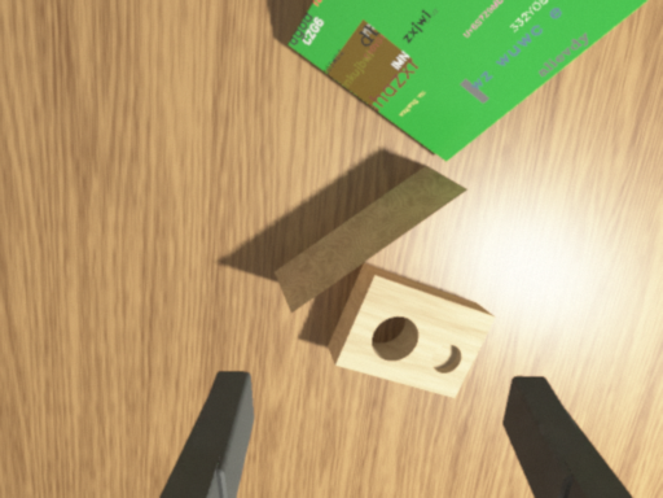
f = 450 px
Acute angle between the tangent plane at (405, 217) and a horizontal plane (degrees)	77
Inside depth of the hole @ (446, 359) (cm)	0.8
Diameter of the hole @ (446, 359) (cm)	2.6
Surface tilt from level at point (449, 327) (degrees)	0
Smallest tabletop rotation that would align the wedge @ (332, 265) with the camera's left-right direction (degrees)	33
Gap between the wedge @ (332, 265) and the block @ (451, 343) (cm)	2.4
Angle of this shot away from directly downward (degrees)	19
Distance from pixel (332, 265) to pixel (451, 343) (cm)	12.1
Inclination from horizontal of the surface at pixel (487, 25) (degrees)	42
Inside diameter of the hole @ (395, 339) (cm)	3.8
